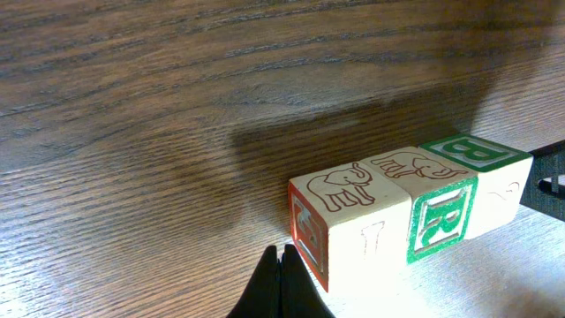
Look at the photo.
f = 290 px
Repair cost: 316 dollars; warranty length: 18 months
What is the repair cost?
316 dollars

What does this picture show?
A close view of a row of white toy blocks with letters and animal drawings on a dark wooden surface, with black gripper parts at the edges.

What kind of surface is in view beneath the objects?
It is a dark brown surface with visible wood grain.

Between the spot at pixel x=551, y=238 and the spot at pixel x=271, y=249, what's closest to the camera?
the spot at pixel x=271, y=249

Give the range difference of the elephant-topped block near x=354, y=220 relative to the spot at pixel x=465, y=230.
-2.5 centimetres

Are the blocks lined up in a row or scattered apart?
They are lined up in a row, touching each other.

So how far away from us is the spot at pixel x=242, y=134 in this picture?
9.3 centimetres

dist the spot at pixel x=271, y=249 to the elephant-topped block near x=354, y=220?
2.7 centimetres

